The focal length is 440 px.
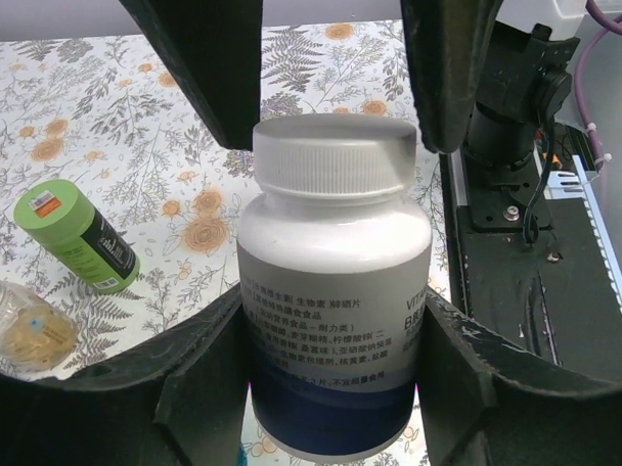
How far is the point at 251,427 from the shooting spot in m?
0.333

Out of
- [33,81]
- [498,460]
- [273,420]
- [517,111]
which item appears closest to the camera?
[498,460]

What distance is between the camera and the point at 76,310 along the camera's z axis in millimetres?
418

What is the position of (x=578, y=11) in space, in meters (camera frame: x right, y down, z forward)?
(0.188, -0.156, 0.296)

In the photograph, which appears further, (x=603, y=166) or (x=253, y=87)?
(x=603, y=166)

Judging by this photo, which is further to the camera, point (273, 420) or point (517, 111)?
point (517, 111)

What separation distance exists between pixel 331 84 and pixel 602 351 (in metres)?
0.414

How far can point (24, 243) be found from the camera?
475 mm

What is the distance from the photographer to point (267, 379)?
0.113 m

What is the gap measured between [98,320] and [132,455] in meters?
0.386

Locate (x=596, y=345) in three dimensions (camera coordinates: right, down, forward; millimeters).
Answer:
(221, 87, 322)

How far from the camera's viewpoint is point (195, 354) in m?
0.087

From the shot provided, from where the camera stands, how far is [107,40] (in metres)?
0.690

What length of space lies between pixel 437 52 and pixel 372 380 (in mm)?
75

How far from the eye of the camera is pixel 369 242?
0.309ft

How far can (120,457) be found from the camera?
60 millimetres

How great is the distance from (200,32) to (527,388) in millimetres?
104

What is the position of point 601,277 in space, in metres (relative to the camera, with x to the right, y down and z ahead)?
(0.245, 0.037, 0.352)

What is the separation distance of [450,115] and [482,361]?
0.155ft

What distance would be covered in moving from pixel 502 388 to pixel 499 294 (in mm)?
325

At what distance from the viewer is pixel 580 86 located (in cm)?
47.0

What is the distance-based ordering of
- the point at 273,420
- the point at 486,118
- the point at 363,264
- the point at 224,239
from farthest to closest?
the point at 224,239
the point at 486,118
the point at 273,420
the point at 363,264

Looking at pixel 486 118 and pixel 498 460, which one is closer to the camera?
pixel 498 460
